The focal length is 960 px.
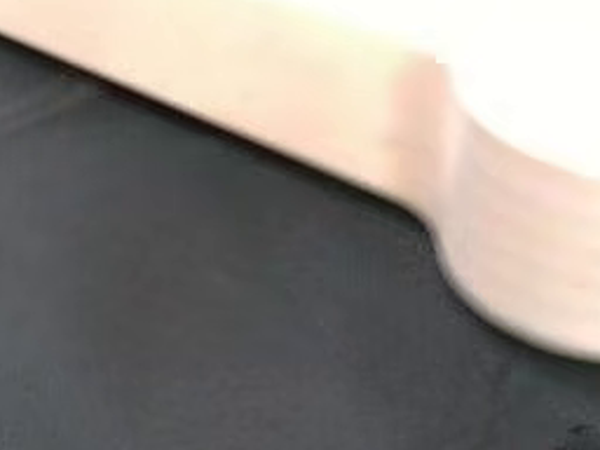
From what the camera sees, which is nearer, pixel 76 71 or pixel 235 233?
pixel 235 233

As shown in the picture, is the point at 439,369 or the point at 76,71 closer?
the point at 439,369

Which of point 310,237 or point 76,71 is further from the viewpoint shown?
point 76,71

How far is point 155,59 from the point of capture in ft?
0.75

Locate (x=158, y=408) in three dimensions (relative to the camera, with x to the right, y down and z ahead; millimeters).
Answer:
(-25, 33, 168)

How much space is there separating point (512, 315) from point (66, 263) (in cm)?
9.0

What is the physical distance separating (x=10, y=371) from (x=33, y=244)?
0.04m

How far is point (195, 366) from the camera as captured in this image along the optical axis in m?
0.18

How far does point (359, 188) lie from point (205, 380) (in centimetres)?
6.6

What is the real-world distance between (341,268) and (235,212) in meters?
0.03

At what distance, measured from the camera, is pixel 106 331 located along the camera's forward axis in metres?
0.18

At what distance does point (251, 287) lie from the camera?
0.19 metres

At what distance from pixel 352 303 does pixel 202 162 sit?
2.29 inches

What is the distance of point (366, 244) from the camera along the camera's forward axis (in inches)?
8.02

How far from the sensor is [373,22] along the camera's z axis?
0.19 metres

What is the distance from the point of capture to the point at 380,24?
188 mm

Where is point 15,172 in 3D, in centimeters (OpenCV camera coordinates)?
(-6.7, -1.2, 22.3)

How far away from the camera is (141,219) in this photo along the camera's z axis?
21.0 cm

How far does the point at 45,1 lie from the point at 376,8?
0.09 metres

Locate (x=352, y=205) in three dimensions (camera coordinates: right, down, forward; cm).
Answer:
(1.1, -0.4, 21.4)

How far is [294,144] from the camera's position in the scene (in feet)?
0.70
